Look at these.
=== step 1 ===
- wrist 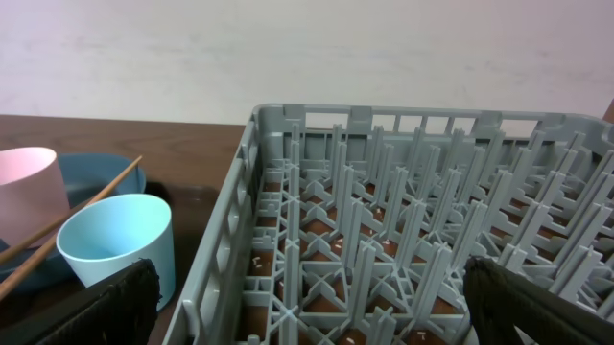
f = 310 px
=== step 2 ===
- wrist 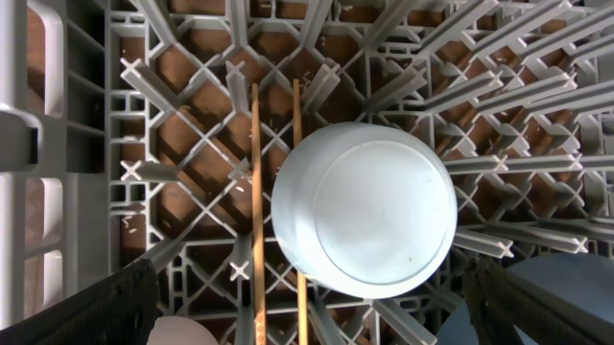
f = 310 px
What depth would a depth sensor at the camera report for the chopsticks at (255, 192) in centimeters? 23.3 centimeters
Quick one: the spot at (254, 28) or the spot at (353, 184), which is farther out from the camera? The spot at (254, 28)
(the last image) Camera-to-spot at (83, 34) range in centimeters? 20.3 centimeters
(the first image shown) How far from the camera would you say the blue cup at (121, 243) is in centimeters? 26.5 centimeters
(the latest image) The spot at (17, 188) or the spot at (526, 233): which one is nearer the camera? The spot at (17, 188)
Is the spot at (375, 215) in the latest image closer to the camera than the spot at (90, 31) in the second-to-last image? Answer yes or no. Yes
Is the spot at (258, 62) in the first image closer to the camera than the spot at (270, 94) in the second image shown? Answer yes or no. No
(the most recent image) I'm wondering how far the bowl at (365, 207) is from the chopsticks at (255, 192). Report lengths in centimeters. 9.3 centimeters
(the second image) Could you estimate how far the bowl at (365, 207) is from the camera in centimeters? 17.3 centimeters
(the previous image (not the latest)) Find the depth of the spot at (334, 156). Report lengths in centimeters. 42.0 centimeters
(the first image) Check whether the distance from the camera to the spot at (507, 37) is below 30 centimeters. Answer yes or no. No
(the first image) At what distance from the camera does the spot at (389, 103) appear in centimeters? 56.9 centimeters
